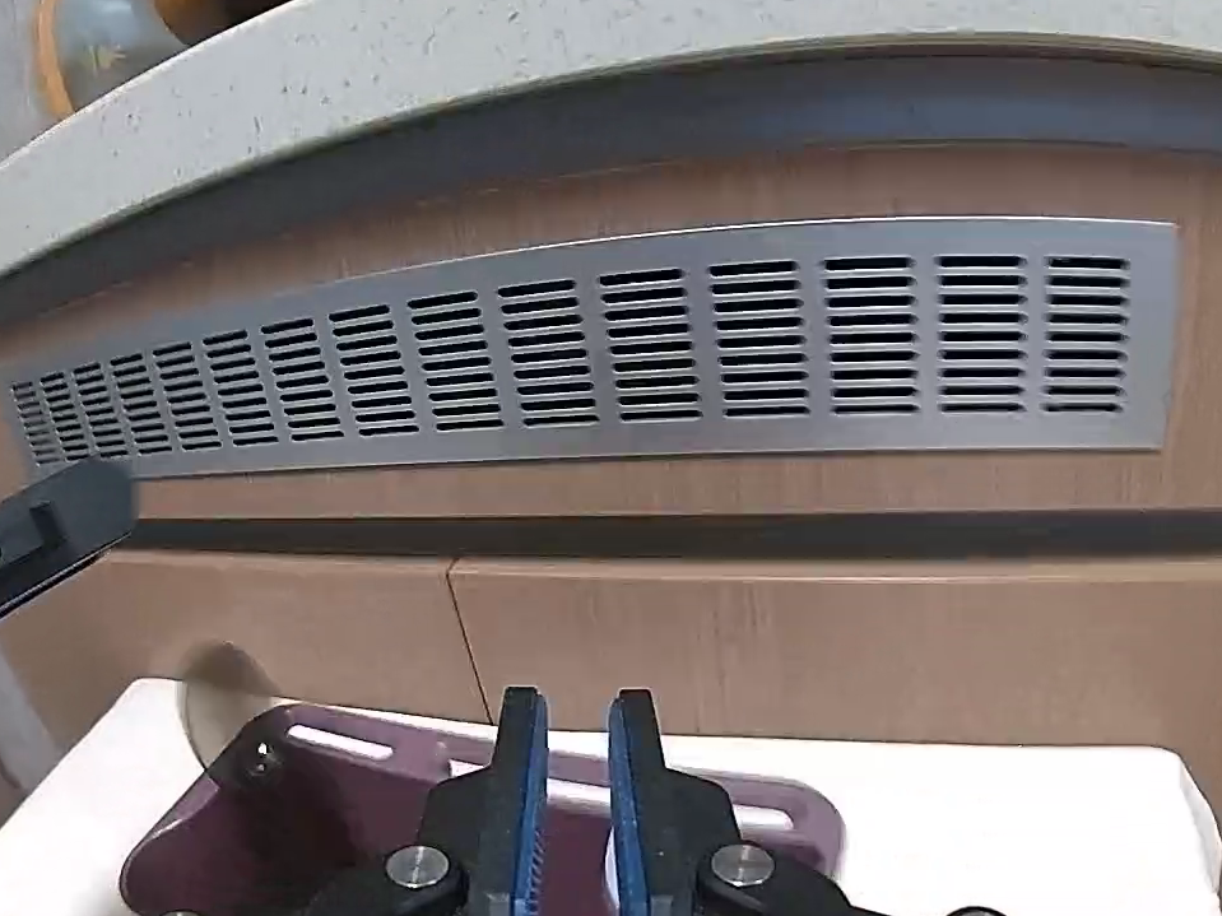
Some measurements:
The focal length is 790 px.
please estimate depth for the slatted vent at pixel column 915, row 334
Give it in centimetres. Roughly is fine.
Answer: about 23 cm
To grasp the slatted vent at pixel column 915, row 334, what opening width is needed, in centimetres? Roughly is fine.
Answer: about 8 cm
